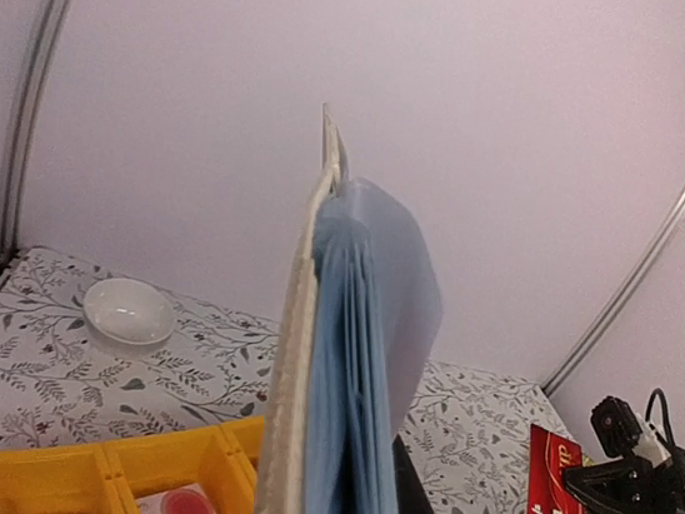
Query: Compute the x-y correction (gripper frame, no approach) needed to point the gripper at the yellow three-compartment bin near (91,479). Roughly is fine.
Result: Left 23 cm / down 23 cm.
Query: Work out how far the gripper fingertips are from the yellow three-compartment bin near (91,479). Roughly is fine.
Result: Approximately 34 cm.
